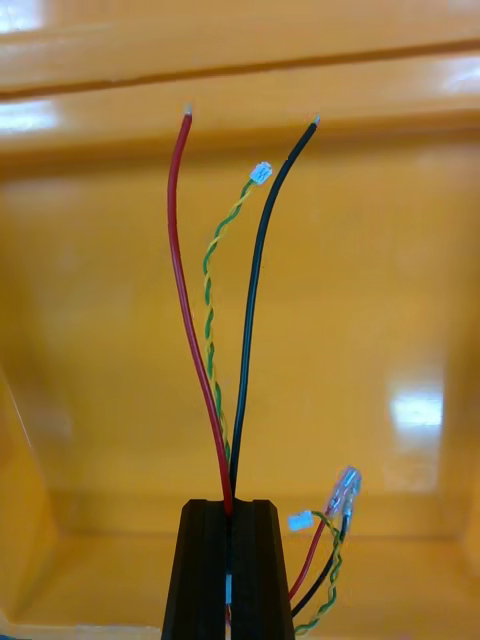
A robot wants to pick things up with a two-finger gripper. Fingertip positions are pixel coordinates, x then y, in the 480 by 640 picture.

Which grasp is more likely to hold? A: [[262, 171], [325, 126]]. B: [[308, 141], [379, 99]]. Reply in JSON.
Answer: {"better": "A", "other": "finger_hits_object"}

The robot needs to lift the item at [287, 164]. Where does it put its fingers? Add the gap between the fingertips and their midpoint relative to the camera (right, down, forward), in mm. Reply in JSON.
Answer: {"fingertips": [[279, 118], [308, 184]], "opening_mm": 32, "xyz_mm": [29, -77, 181]}

